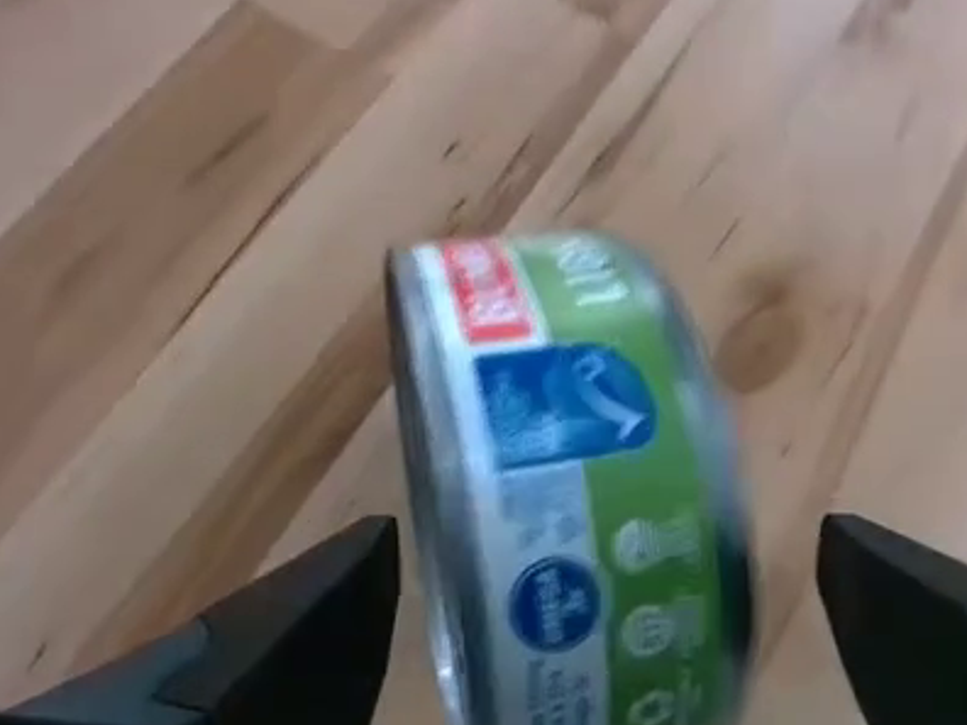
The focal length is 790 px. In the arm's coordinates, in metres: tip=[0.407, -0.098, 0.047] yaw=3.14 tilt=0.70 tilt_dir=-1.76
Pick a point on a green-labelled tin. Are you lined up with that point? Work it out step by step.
Green-labelled tin: at (567, 433)
Spot straight below the gripper: (619, 555)
Offset right in the image ≈ -0.011 m
Offset up in the image ≈ 0.008 m
Image right, in the arm's axes = (cos(yaw), sin(yaw)) = (cos(3.14), sin(3.14)) = (-1.000, 0.002)
Image up, in the arm's axes = (-sin(yaw), cos(yaw)) = (-0.002, -1.000)
Move = offset right · image right + offset up · image up = -0.011 · (-1.000, 0.002) + 0.008 · (-0.002, -1.000) = (0.011, -0.008) m
New position = tip + move = (0.407, -0.098) + (0.011, -0.008) = (0.418, -0.106) m
Distance to move = √(0.011² + (-0.008)²) = 0.014 m
Lined up (within 0.02 m)? 0.014 < 0.02, so yes
